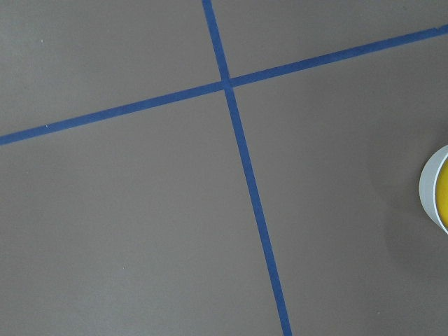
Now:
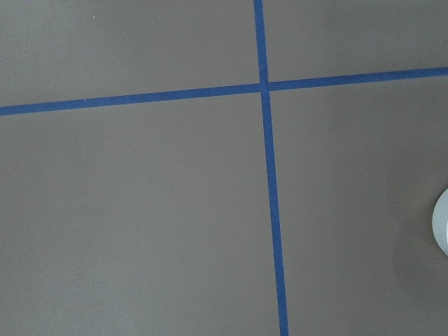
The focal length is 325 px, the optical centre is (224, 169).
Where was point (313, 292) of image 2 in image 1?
[309, 284]
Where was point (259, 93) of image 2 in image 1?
[222, 91]
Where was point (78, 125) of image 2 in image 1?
[44, 153]
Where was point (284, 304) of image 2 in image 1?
[282, 301]
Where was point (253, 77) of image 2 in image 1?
[214, 75]
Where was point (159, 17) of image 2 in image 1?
[108, 29]
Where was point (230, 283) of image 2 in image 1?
[224, 287]
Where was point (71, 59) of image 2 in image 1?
[25, 87]
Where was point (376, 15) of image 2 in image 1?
out of view
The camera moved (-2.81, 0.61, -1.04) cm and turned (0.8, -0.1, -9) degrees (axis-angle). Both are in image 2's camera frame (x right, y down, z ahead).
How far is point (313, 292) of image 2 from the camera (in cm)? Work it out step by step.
In image 1: (309, 284)
Lens distortion: small
Without the rotation = (309, 284) rotated by (-0.8, 0.1, 9) degrees = (291, 301)
Parallax in x = 291 - 313 = -22 px
Pixels from centre = 291 - 224 = 67 px
Depth = (focal length * move right - pixels from centre * move ahead) / parallax = (325 * (-2.81) - 67 * (-1.04)) / (-22) = (-913.25 - (-69.68)) / (-22) = -843.57 / (-22) = 38.3 cm
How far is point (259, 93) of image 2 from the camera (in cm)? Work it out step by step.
In image 1: (222, 91)
Lens distortion: small
Without the rotation = (222, 91) rotated by (-0.8, 0.1, 9) degrees = (234, 96)
Parallax in x = 234 - 259 = -25 px
Pixels from centre = 234 - 224 = 10 px
Depth = (focal length * move right - pixels from centre * move ahead) / parallax = (325 * (-2.81) - 10 * (-1.04)) / (-25) = (-913.25 - (-10.4)) / (-25) = -902.85 / (-25) = 36.1 cm
